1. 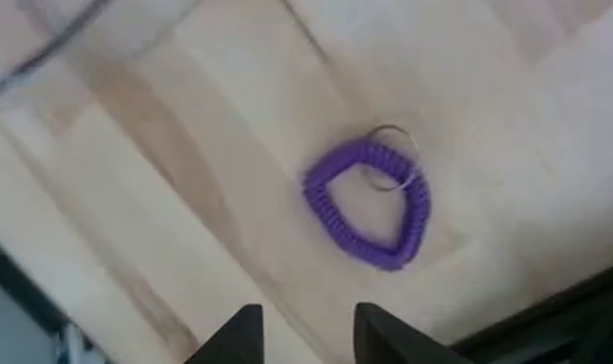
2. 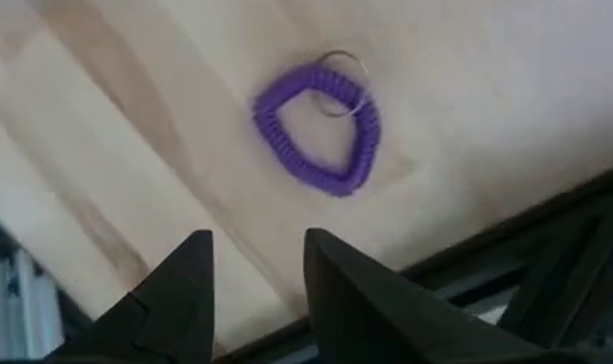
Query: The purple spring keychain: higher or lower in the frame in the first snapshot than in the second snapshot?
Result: lower
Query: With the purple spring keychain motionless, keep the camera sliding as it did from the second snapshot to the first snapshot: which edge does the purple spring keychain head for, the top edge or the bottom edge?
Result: the bottom edge
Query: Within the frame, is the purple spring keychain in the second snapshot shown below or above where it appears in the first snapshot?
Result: above
